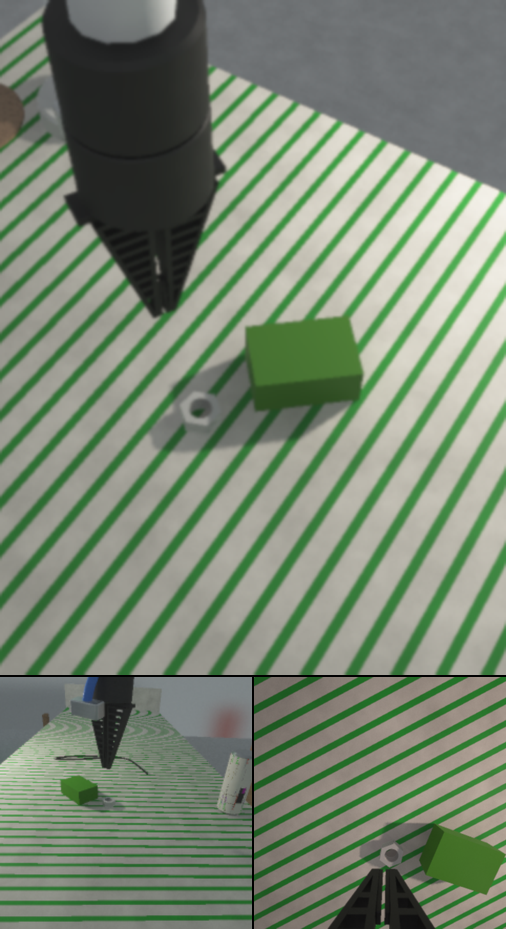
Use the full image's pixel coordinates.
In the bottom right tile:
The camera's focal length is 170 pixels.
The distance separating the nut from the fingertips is 4in.
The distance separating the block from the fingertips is 4in.
